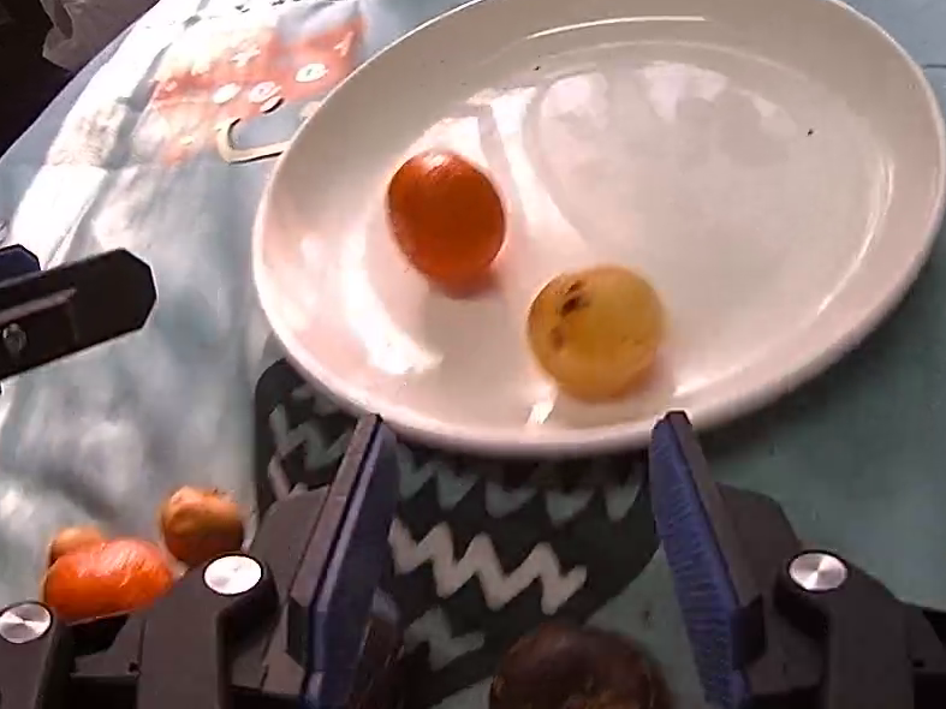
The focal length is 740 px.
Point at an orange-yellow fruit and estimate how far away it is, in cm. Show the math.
Position in the image: (441, 203)
Edge pixels: (393, 176), (496, 257)
Apparent size = √((496 - 393)² + (257 - 176)²) = 131 px
Actual size ≈ 4.4 cm
Distance from the camera = focal length · actual size / apparent size = 740 · 4.4 / 131 = 24.9 cm
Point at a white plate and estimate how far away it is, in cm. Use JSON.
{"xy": [721, 132], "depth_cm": 28.8}
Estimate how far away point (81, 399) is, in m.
0.28
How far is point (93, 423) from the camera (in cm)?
26.5
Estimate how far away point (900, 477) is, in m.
0.17
